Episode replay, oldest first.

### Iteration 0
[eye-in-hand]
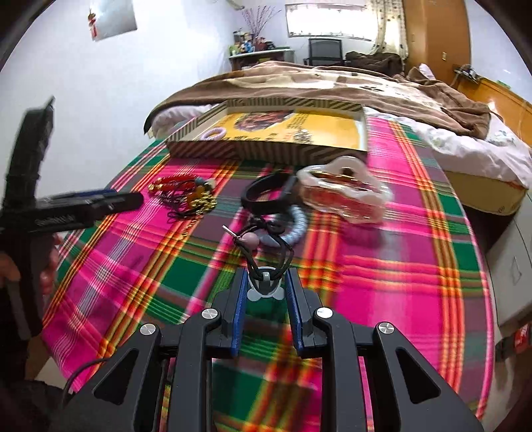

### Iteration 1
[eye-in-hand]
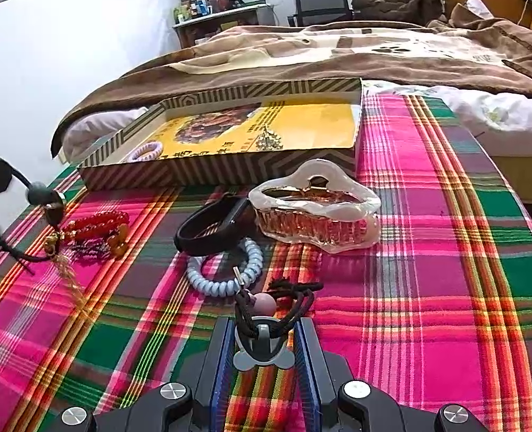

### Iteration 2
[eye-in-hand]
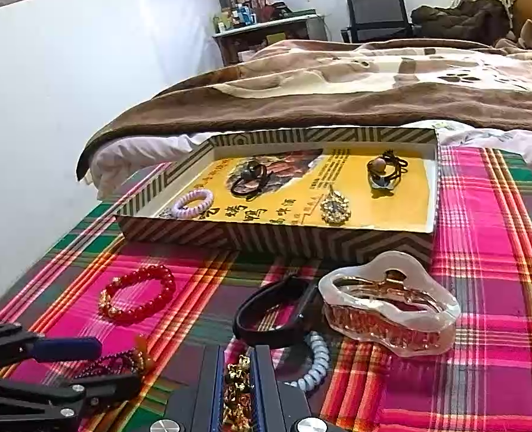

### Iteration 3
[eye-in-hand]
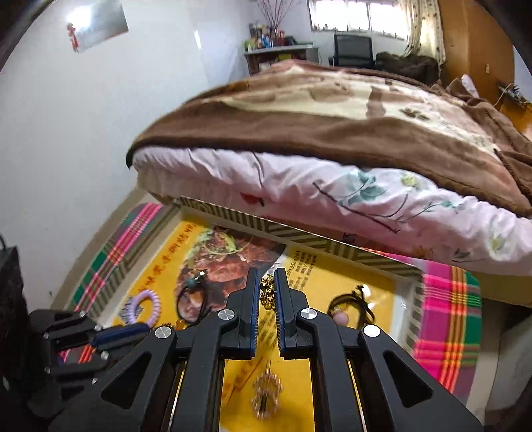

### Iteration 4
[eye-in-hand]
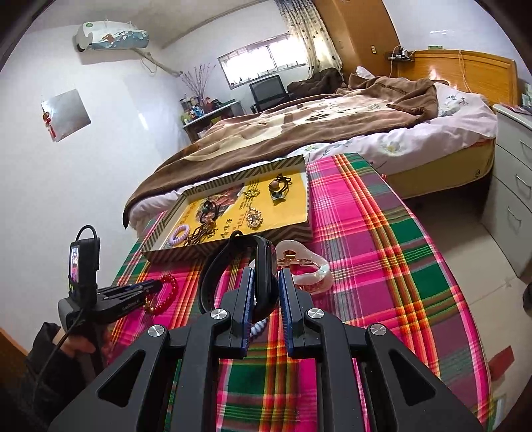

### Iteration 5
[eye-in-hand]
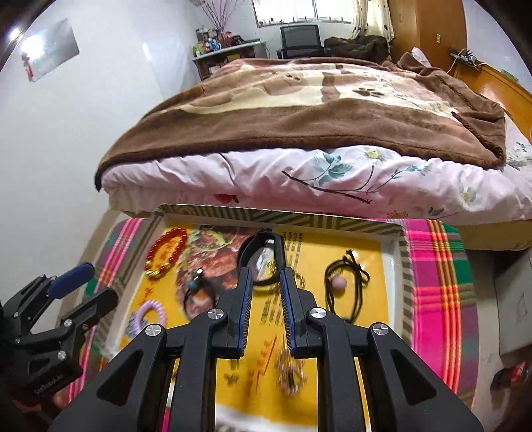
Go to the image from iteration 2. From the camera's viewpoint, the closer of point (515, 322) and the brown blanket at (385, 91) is point (515, 322).
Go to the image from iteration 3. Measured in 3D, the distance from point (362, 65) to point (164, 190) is 224.6 cm.
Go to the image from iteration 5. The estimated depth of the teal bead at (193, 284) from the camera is 21.2 cm.
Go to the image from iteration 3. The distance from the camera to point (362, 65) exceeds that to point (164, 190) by 87.8 cm.
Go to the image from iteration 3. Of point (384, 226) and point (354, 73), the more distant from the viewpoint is point (354, 73).
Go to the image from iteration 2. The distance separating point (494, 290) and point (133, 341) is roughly 27.5 cm.
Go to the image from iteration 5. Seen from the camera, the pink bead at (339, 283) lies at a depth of 18.3 cm.
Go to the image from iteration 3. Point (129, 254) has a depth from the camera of 22.7 cm.
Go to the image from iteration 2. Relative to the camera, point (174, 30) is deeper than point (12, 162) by 89.0 cm.
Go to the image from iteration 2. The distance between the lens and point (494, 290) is 22.6 cm.
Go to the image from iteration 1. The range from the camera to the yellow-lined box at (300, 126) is 38.3 cm.
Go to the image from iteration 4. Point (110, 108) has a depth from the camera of 124.3 cm.
